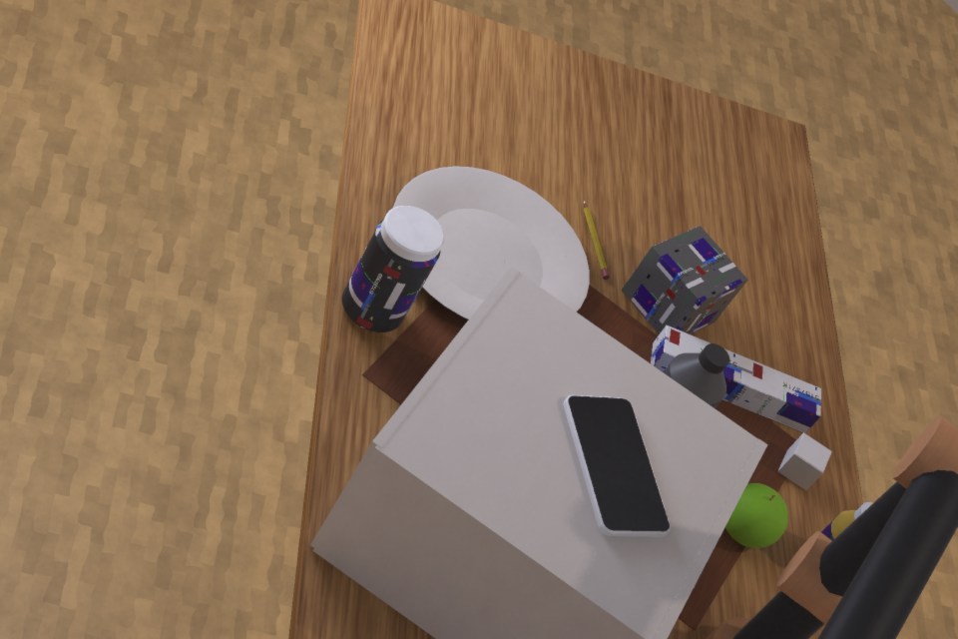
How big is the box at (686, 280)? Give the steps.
Actual span ≈ 11.8 cm
Endpoints: (645, 318), (721, 250)
Apparent span = √((721 − 645)² + (318 − 250)²) = 102 px
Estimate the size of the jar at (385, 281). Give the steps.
Actual span ≈ 14.2 cm
Endpoints: (361, 325), (424, 212)
Apparent span = √((424 − 361)² + (325 − 212)²) = 129 px
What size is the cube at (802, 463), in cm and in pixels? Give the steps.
Actual span ≈ 5.0 cm
Endpoints: (792, 480), (817, 443)
Apparent span = √((817 − 792)² + (480 − 443)²) = 45 px
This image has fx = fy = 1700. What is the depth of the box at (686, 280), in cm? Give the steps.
Distance = focal length × actual span ÷ apparent span = 1700 × 11.8 ÷ 102 = 196.7 cm
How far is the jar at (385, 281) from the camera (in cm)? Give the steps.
Distance = focal length × actual span ÷ apparent span = 1700 × 14.2 ÷ 129 = 187.1 cm
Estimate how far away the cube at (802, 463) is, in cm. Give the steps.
Distance = focal length × actual span ÷ apparent span = 1700 × 5.0 ÷ 45 = 188.9 cm
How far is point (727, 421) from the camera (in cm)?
166.5
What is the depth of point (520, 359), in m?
1.61
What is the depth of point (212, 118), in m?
3.27
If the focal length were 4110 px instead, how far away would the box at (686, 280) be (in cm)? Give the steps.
Distance = focal length × actual span ÷ apparent span = 4110 × 11.8 ÷ 102 = 475.5 cm
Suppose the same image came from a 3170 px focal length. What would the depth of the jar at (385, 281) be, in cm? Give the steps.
Distance = focal length × actual span ÷ apparent span = 3170 × 14.2 ÷ 129 = 348.9 cm
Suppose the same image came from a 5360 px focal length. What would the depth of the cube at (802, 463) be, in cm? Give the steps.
Distance = focal length × actual span ÷ apparent span = 5360 × 5.0 ÷ 45 = 595.6 cm
